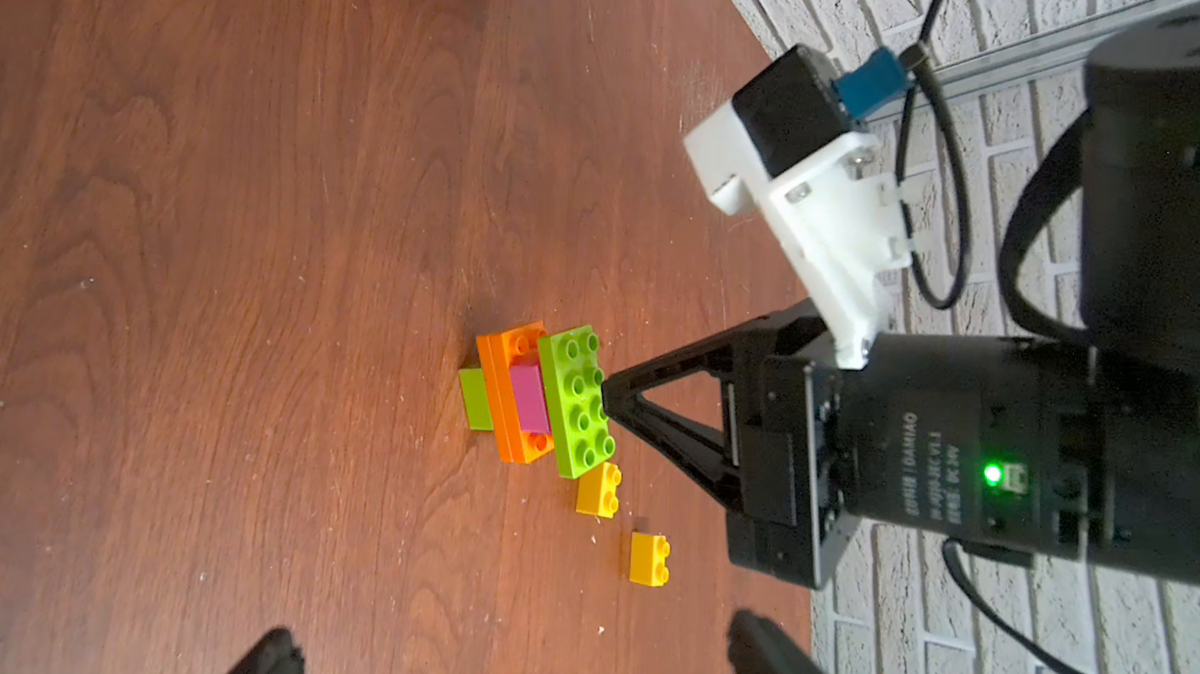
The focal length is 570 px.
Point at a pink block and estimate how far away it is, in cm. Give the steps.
Pixel: (529, 376)
Edges: (524, 364), (536, 433)
Size in the image = sqrt((536 - 524)^2 + (433 - 364)^2) = 70 px
Actual size: about 3.3 cm
Depth = focal length * actual size / size in the image = 570 * 3.3 / 70 = 26.9 cm
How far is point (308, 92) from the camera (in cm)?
26.6
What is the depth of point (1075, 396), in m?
0.15
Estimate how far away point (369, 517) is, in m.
0.27
